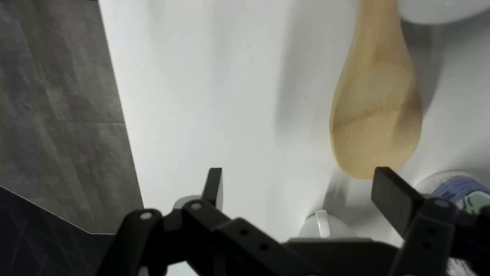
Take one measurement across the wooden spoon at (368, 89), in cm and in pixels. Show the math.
Real size: about 4.8 cm
Edges: (336, 89), (417, 89)
Size in pixels = 417 - 336 = 81 px
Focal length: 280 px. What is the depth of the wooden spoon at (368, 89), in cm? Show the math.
Depth = focal length * real size / size in pixels = 280 * 4.8 / 81 = 16.6 cm
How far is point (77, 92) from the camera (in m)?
1.174
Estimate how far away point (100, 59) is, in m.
1.096
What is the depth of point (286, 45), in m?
0.187
